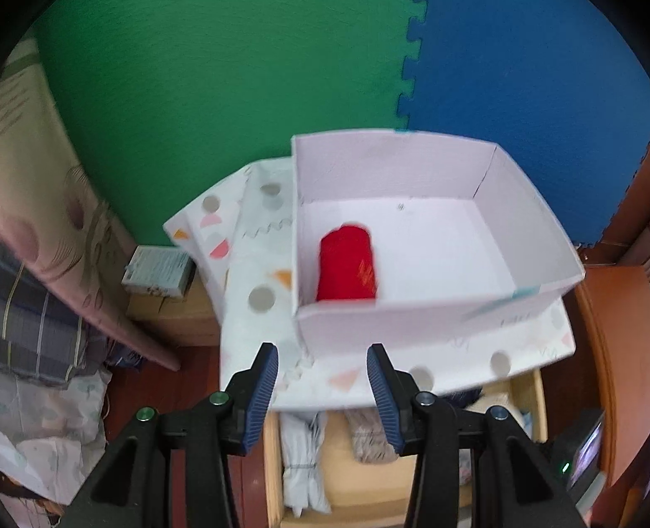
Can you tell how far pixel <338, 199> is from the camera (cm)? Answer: 36.1cm
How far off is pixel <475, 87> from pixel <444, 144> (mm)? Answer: 186mm
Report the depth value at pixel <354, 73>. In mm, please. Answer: 326mm
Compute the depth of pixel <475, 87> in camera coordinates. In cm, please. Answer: 31.4cm
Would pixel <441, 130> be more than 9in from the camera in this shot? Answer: Yes
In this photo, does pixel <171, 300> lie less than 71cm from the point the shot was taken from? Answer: Yes
